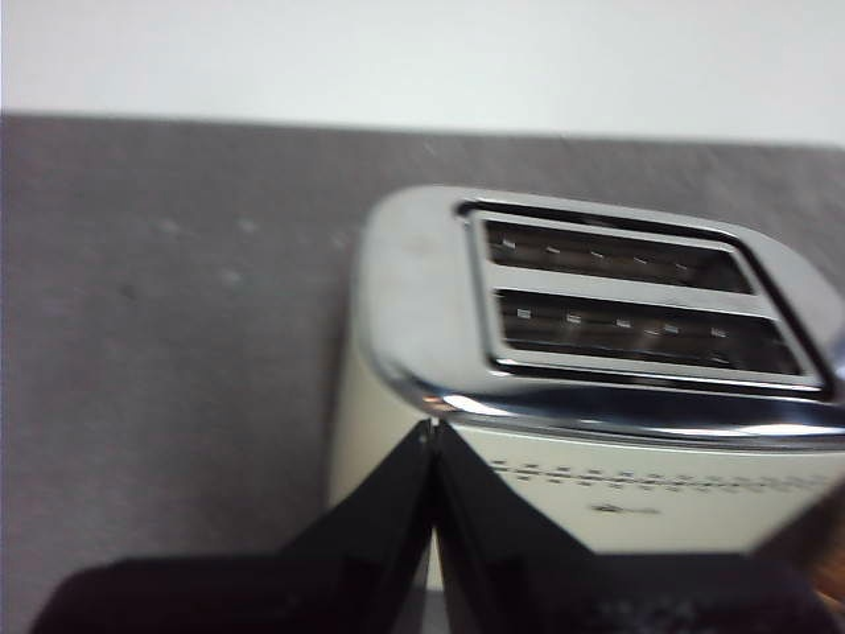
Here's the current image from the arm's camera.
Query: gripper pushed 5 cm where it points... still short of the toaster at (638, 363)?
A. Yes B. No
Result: A
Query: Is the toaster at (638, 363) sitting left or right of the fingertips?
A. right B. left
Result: A
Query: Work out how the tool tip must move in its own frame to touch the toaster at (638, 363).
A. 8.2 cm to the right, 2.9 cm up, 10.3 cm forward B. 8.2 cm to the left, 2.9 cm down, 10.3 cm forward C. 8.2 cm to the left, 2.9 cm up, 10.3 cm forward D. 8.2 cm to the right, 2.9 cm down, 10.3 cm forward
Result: D
